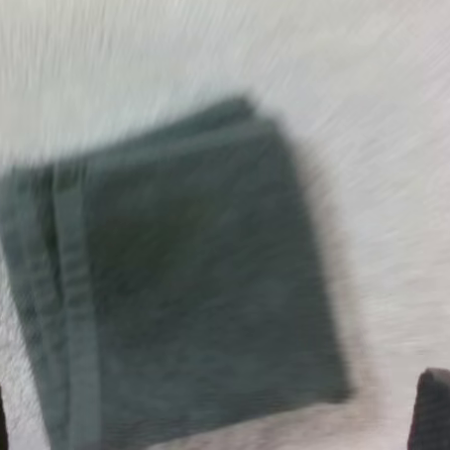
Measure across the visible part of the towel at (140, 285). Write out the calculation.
True size ≈ 15.1 cm
Edge pixels: (19, 316), (314, 242)
Apparent size = √((314 − 19)² + (316 − 242)²) = 304 px
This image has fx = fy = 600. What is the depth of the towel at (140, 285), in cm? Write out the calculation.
Depth = focal length × true size / apparent size = 600 × 15.1 / 304 = 29.8 cm
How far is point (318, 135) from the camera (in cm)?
30.5
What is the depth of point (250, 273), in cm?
28.7
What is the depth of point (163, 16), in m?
0.299
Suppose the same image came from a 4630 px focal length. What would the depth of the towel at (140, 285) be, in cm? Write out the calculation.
Depth = focal length × true size / apparent size = 4630 × 15.1 / 304 = 230.0 cm
